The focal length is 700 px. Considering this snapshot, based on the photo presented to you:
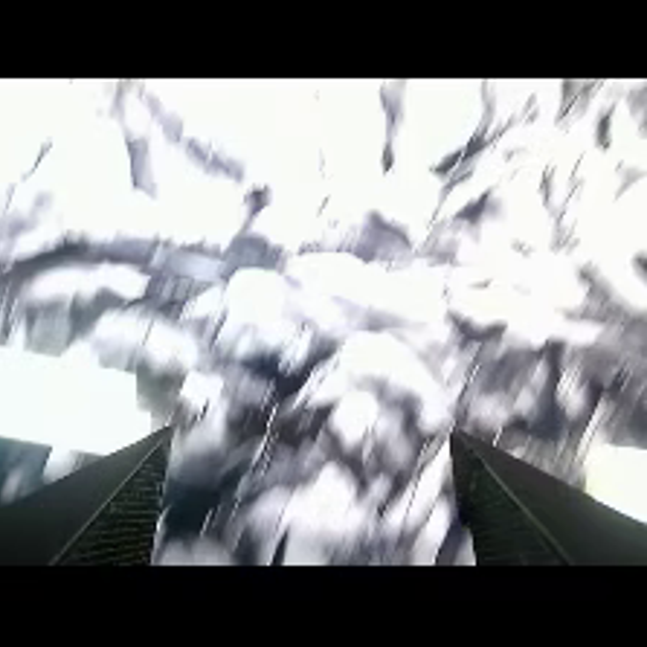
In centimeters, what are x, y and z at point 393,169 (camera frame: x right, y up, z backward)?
(3.3, 7.3, -33.5)

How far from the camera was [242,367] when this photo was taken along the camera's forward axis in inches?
12.89

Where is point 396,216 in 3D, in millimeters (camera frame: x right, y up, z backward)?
(35, 52, -337)

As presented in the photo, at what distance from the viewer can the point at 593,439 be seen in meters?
0.358

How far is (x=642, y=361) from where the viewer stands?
360 millimetres

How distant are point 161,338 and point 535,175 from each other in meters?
0.197

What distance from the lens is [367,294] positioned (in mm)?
335

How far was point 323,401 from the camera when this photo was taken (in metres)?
0.334

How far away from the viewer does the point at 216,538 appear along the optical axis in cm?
32.9

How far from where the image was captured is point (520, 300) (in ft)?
1.141

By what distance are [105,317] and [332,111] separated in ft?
0.466

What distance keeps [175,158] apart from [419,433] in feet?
0.574

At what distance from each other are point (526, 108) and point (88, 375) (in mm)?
243

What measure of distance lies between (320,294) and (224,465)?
93 millimetres

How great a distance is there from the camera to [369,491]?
0.340 m

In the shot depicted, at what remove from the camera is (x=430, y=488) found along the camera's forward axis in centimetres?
34.5

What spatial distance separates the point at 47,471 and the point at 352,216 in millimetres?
185

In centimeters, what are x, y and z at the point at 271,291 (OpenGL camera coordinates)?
(-2.5, 1.5, -32.7)
